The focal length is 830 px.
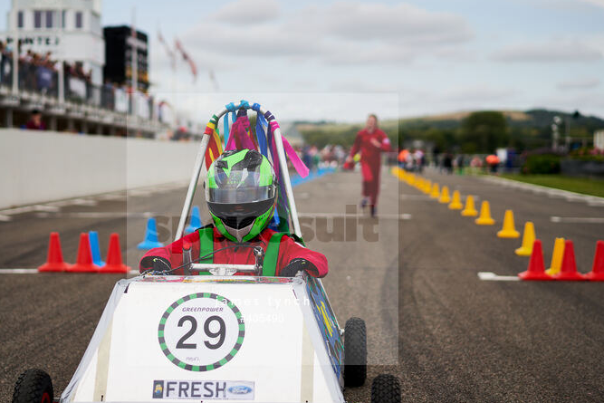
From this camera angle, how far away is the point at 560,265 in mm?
9918

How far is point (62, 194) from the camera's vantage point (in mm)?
23422

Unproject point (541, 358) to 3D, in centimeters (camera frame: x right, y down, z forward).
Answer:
(172, 113, 599)

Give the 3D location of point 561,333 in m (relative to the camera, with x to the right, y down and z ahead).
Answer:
(2.13, 1.09, 6.86)

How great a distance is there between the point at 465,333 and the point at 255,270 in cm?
260

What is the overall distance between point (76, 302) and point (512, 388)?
4329 mm

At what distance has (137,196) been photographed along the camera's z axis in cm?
2724

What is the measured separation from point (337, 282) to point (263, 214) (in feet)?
14.9

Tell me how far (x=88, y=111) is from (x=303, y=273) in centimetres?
3154

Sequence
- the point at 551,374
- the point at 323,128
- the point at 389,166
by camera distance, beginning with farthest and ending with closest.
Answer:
the point at 389,166
the point at 323,128
the point at 551,374

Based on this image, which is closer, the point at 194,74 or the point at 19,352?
the point at 19,352

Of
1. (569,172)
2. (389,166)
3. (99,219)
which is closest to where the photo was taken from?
(99,219)

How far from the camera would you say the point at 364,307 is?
7.80 m

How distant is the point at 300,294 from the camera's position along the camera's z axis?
4.05m

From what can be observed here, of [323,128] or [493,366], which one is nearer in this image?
[493,366]

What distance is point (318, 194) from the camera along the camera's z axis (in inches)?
1157

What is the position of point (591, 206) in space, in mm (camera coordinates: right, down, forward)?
(8113, 135, 23595)

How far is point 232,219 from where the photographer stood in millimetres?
4899

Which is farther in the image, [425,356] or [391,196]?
[391,196]

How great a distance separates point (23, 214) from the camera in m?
18.2

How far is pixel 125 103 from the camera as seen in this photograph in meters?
38.8

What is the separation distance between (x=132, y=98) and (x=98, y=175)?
12.8 m

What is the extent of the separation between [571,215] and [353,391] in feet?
52.9
